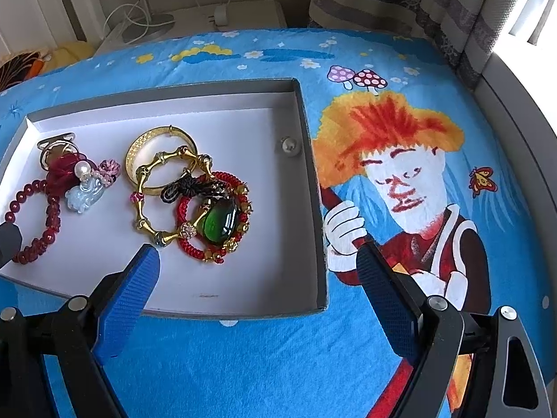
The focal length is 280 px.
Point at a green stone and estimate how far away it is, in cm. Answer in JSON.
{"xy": [218, 225], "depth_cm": 16.9}
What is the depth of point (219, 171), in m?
0.201
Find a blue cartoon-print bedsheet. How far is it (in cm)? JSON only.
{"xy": [413, 169], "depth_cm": 19.8}
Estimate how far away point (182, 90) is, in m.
0.215
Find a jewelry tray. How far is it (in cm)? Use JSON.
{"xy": [238, 122], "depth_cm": 22.4}
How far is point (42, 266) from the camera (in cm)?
16.0
